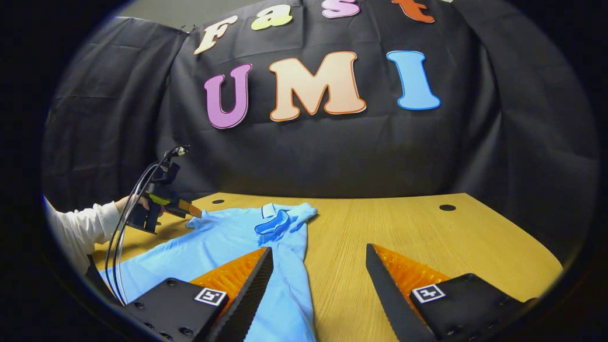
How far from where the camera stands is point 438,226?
0.343m

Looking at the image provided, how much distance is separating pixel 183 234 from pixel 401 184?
73.6cm

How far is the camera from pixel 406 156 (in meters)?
0.579

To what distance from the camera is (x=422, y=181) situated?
1.907ft

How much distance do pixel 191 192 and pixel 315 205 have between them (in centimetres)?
70.1

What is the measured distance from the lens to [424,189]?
585mm

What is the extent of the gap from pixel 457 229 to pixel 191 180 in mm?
1118

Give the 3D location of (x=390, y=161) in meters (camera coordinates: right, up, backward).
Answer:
(0.302, 0.035, -0.603)

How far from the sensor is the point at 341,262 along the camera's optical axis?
0.962ft

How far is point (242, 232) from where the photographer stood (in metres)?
0.437

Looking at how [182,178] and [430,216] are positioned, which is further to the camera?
[182,178]

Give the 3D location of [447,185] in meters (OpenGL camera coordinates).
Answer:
(0.540, -0.066, -0.555)

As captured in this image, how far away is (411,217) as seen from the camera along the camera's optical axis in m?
0.423

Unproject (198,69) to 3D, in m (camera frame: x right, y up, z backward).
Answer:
(-0.584, 0.609, -0.737)

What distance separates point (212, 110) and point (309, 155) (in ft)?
1.696

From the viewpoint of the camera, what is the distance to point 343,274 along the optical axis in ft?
0.854

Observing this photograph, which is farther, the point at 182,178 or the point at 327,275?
the point at 182,178

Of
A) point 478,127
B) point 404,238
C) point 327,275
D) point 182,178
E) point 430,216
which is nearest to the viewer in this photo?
point 327,275

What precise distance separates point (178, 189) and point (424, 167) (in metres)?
1.208

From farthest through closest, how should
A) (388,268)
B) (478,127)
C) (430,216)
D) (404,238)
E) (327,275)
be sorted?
(478,127) > (430,216) > (404,238) > (327,275) > (388,268)

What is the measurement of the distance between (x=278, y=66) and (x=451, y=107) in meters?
0.707

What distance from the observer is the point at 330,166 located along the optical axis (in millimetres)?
677
